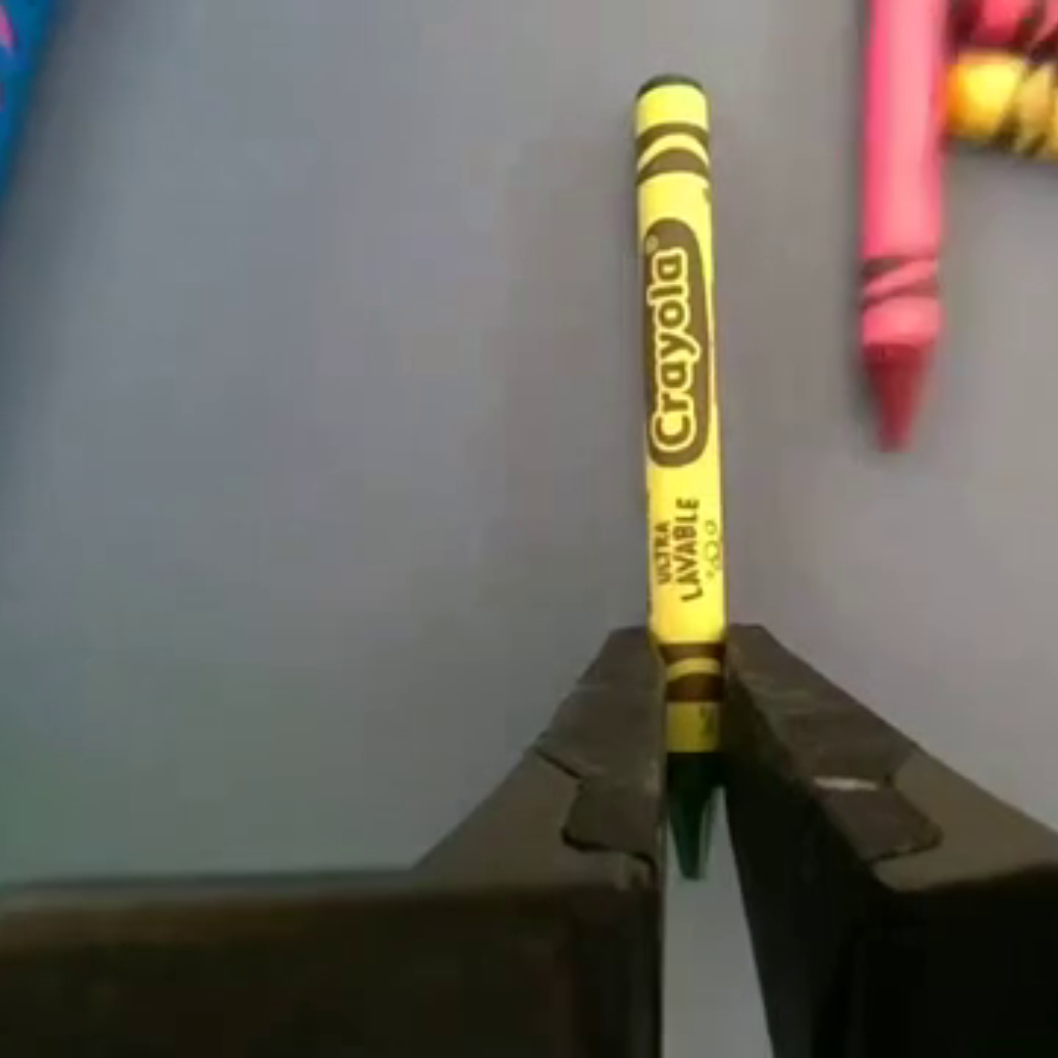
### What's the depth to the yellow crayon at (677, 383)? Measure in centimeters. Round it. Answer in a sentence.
Relative to the camera, the yellow crayon at (677, 383) sits at a depth of 10 cm.

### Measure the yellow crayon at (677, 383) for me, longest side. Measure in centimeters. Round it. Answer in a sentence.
The longest side of the yellow crayon at (677, 383) is approximately 9 cm.

